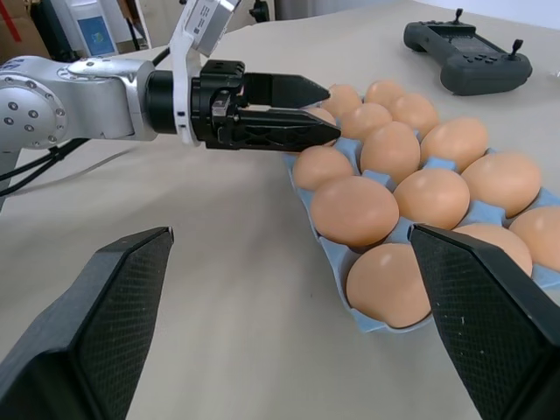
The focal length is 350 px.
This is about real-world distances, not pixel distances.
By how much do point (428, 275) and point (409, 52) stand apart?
514 millimetres

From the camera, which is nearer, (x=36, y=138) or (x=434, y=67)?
(x=36, y=138)

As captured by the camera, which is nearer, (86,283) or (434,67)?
(86,283)

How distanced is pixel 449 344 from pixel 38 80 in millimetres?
268

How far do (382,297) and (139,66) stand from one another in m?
0.215

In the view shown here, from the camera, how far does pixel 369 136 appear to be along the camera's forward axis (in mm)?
245

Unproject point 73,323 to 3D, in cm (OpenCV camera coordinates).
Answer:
(-3.4, 1.9, 5.7)

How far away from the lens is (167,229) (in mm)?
104

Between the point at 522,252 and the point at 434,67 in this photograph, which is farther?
the point at 434,67

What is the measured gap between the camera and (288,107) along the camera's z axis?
0.303m

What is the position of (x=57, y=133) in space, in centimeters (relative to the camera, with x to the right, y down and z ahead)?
(-15.1, -5.3, 23.7)

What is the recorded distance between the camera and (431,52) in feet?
1.408

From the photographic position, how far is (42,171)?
1.079 ft

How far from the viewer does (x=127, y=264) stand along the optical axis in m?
0.073

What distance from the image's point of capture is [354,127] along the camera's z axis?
0.263 meters

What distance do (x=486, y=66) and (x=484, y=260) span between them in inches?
14.86

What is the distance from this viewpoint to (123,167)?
0.332 meters

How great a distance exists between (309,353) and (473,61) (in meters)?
0.357

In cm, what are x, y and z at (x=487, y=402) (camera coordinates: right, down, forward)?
(4.2, 3.8, 6.7)

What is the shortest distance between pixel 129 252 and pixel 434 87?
1.424 feet

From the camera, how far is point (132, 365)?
73 millimetres

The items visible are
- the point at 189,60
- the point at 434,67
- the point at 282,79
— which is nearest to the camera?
the point at 189,60

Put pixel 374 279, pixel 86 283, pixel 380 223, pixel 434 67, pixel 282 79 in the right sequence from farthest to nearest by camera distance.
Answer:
pixel 434 67 > pixel 282 79 > pixel 380 223 > pixel 374 279 > pixel 86 283
